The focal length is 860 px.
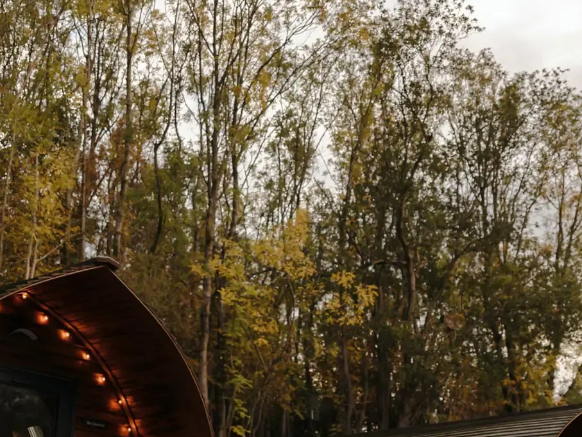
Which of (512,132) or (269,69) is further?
(512,132)

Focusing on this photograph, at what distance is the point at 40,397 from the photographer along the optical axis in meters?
9.12

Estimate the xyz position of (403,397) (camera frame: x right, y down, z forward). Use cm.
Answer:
(301, 479, 2277)

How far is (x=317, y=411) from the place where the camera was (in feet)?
87.1

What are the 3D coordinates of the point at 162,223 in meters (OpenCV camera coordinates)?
(-3.35, 0.15, 22.21)

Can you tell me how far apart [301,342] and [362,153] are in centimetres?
586

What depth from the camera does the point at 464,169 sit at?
25.2m

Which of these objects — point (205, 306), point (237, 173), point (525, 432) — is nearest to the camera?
point (525, 432)

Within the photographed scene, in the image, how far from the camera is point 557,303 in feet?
76.5

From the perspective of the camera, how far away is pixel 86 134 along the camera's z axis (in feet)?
79.9

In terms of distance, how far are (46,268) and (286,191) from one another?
7771 mm

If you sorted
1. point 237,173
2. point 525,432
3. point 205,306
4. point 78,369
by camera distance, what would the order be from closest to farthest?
point 78,369, point 525,432, point 205,306, point 237,173

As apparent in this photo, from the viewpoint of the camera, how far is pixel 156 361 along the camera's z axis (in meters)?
9.77

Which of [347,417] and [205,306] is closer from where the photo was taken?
[205,306]

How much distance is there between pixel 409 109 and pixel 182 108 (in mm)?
6614

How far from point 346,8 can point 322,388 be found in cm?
1173

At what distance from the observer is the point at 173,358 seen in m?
9.67

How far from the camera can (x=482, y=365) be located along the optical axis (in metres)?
23.8

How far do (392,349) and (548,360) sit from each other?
4643 millimetres

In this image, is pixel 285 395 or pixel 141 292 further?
pixel 285 395

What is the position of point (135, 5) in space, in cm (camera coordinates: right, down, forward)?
(-352, -480, 1974)

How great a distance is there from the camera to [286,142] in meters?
25.6

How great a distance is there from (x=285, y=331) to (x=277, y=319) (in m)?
0.40
